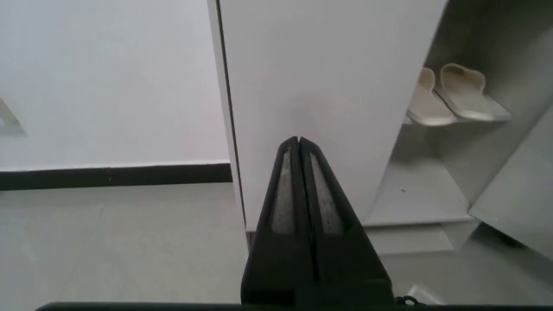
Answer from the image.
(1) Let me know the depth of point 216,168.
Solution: Approximately 90.8 cm
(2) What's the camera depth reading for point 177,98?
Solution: Approximately 75.1 cm
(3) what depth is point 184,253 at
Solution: Approximately 78.0 cm
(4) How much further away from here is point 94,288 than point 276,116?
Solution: Approximately 27.9 cm
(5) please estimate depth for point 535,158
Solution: Approximately 52.1 cm
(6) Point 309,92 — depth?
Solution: Approximately 41.1 cm
